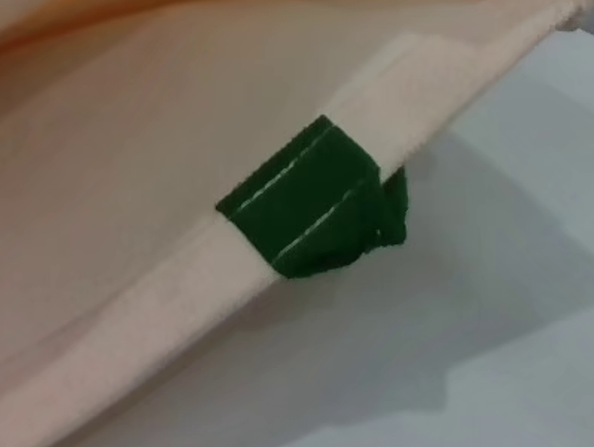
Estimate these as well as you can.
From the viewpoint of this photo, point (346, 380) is 28.0 cm away.
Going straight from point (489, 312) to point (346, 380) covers 5.4 cm.
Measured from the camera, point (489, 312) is 29.6 cm away.
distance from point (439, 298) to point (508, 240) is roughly 3.7 cm
